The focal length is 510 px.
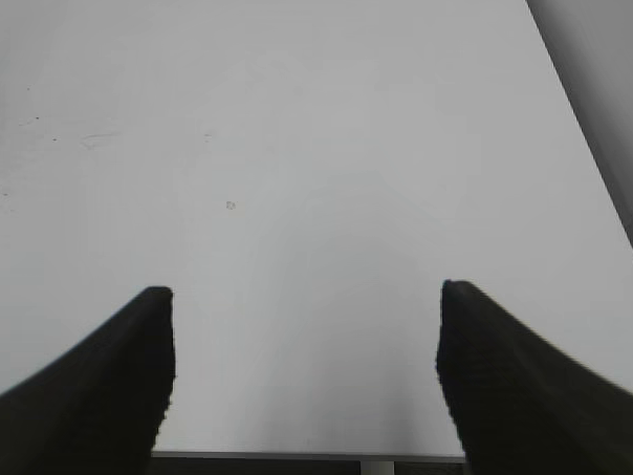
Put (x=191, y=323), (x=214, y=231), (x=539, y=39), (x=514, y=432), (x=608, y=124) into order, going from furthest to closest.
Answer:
1. (x=539, y=39)
2. (x=608, y=124)
3. (x=214, y=231)
4. (x=191, y=323)
5. (x=514, y=432)

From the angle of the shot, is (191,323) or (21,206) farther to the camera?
(21,206)

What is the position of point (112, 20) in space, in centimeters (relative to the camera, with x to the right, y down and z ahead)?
(-21.5, -22.9, 53.8)

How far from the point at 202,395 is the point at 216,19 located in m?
0.400

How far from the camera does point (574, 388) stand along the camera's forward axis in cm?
7.8

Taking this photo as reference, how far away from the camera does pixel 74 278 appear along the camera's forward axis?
1.208ft

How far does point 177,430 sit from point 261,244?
5.47 inches

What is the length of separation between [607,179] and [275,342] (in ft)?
1.150

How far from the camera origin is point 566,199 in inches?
16.72

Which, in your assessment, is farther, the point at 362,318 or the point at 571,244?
the point at 571,244

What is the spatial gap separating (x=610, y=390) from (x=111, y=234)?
37.1 centimetres

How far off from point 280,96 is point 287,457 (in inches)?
12.32

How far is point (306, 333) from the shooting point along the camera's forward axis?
1.155ft

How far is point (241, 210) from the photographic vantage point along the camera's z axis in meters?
0.407

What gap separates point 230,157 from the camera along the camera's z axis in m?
0.437

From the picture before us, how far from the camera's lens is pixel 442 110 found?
47.9 cm

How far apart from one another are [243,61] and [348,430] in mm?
361

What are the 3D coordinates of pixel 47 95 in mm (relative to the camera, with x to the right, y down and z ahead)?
(-247, -130, 471)

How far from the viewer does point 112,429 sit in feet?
0.286

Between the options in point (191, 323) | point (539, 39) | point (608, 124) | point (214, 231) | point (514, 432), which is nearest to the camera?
point (514, 432)

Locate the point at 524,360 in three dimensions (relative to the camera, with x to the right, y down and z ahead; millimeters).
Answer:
(34, 20, 86)

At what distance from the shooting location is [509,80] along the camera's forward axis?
0.506 meters

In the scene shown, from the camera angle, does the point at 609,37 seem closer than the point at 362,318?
No
